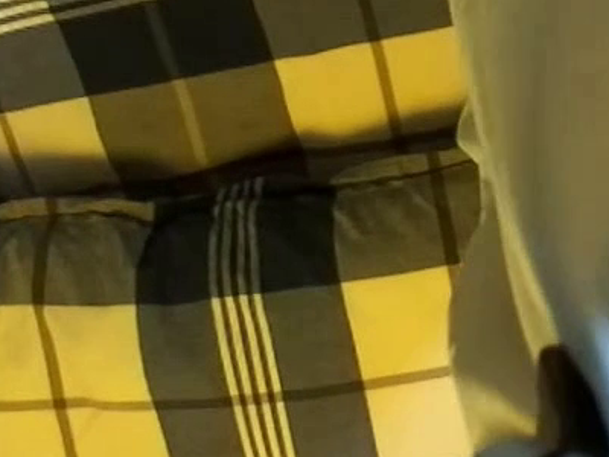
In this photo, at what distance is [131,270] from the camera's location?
2.712ft

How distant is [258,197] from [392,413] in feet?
0.609

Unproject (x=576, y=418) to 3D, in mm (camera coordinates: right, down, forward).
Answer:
(34, 24, 136)

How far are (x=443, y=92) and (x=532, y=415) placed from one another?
690mm

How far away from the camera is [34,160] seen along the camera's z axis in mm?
940

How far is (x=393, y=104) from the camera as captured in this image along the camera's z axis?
33.09 inches

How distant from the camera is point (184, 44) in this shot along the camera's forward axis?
2.820 feet

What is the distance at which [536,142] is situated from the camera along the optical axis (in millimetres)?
148

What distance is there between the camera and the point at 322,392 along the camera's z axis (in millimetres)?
788

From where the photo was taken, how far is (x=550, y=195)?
14.6cm

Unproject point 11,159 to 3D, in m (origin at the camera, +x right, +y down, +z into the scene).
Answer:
(-0.236, -0.055, 0.945)

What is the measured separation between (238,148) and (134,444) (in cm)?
24.0

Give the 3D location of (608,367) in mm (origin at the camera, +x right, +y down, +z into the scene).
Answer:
(38, 18, 137)

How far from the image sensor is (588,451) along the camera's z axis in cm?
12.8

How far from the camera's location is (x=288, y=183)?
0.831m
